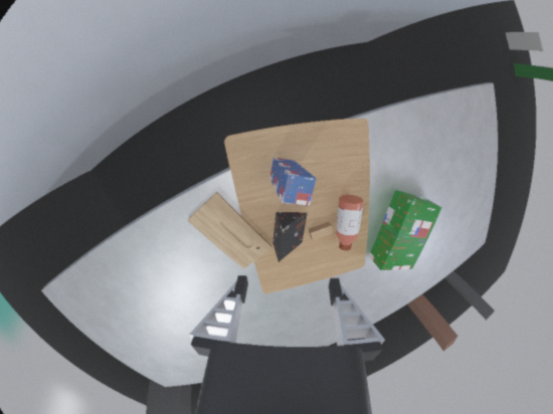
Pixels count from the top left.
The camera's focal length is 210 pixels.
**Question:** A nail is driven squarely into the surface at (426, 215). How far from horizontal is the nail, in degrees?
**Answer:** 90

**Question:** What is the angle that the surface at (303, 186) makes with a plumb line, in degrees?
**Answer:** 90

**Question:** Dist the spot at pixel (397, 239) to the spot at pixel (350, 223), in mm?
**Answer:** 146

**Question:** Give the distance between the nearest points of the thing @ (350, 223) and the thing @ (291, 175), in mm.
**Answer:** 109

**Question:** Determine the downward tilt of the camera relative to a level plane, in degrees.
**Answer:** 65

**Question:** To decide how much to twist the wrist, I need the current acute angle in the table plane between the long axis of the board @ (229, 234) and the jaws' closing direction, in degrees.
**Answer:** 52

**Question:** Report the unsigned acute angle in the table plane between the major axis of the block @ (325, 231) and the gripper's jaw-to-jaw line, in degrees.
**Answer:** 16

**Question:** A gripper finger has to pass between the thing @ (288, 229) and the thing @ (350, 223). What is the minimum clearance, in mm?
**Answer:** 67

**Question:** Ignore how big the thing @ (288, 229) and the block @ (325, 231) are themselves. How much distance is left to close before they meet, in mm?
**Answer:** 8

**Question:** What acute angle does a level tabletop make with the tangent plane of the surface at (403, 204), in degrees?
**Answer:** 89

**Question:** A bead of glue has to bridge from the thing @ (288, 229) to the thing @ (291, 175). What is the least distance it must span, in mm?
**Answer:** 68

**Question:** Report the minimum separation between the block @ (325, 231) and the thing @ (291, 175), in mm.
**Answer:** 123

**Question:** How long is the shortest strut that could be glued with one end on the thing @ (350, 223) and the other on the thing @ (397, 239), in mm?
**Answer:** 92

